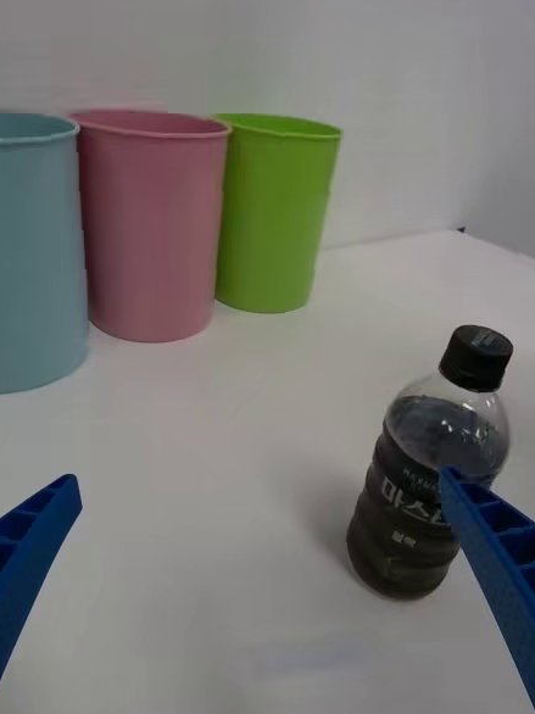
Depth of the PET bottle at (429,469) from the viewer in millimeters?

252

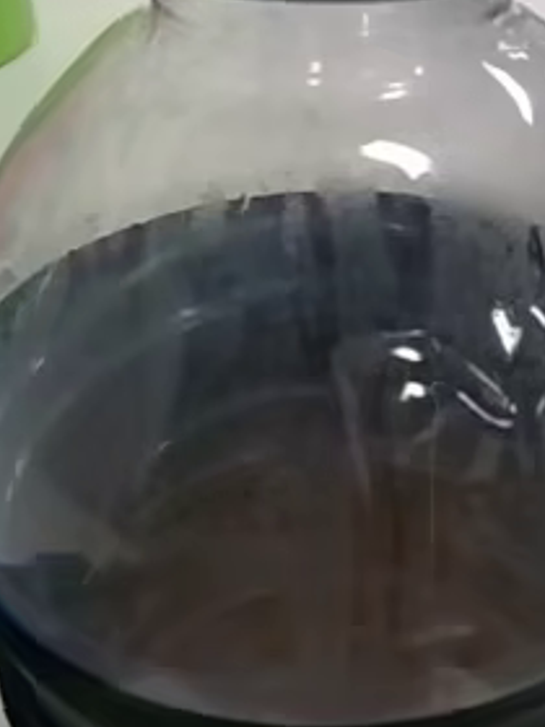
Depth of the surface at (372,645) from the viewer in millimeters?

75

